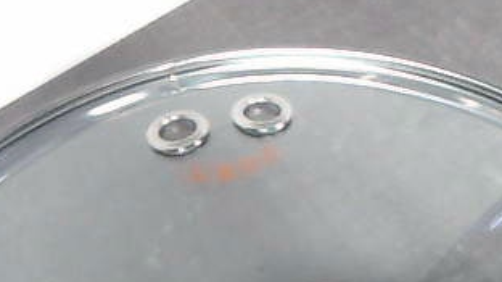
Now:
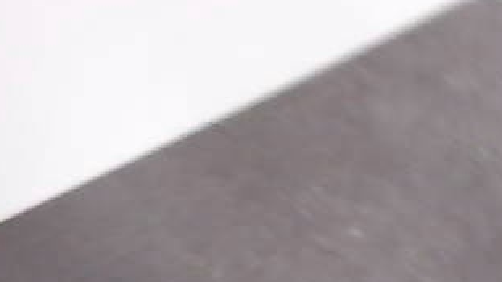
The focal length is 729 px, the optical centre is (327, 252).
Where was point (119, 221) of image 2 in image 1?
hidden
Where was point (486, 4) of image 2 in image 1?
out of view
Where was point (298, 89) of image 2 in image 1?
out of view
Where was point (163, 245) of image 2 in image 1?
hidden
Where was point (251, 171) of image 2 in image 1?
out of view
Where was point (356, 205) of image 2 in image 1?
out of view
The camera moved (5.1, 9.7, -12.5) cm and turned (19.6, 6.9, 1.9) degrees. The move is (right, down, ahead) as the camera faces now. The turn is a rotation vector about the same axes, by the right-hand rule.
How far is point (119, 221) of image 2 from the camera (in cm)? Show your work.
In image 1: hidden, so can't triangulate
Depth ≈ 80.7 cm
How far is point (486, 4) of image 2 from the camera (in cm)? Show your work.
In image 1: out of view, so can't triangulate
Depth ≈ 115.6 cm
